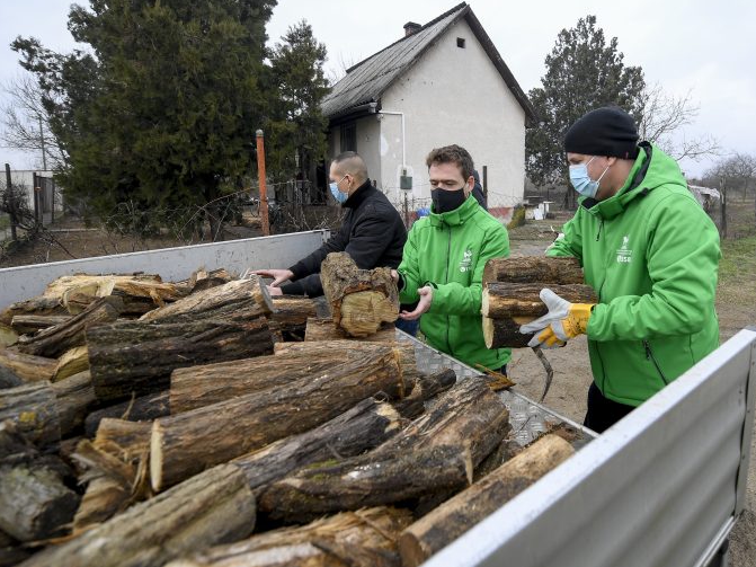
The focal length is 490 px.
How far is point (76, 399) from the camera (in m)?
1.918
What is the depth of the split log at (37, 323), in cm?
270.7
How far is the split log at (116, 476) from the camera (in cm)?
144.7
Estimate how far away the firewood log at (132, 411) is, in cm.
183.3
